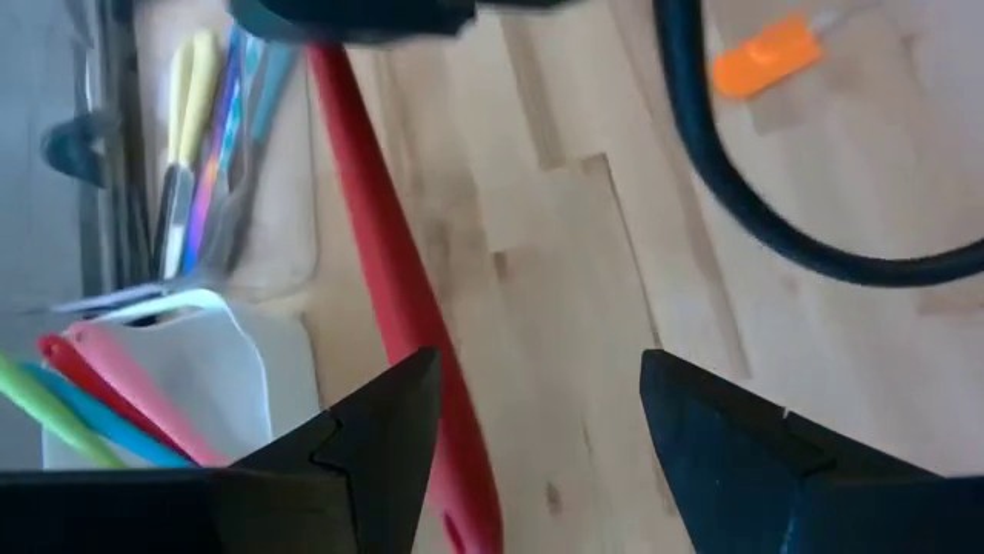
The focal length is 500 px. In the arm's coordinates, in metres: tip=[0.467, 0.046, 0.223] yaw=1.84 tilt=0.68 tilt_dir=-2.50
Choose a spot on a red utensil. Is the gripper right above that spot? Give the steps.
Red utensil: pixel (59, 354)
Where the gripper would land: (611, 401)
Offset right in the image ≈ -0.312 m
Offset up in the image ≈ 0.028 m
Image right, in the arm's axes = (cos(yaw), sin(yaw)) = (cos(1.84), sin(1.84)) = (-0.266, 0.964)
Image up, in the arm's axes = (-sin(yaw), cos(yaw)) = (-0.964, -0.266)
Move = offset right × image right + offset up × image up = -0.312 × (-0.266, 0.964) + 0.028 × (-0.964, -0.266) = (0.056, -0.308) m
Goal = tip + move = (0.467, 0.046) + (0.056, -0.308) = (0.523, -0.262) m
Distance to move = √(0.056² + (-0.308)²) = 0.313 m
Lined up (within 0.02 m)? 0.313 ≥ 0.02, so no
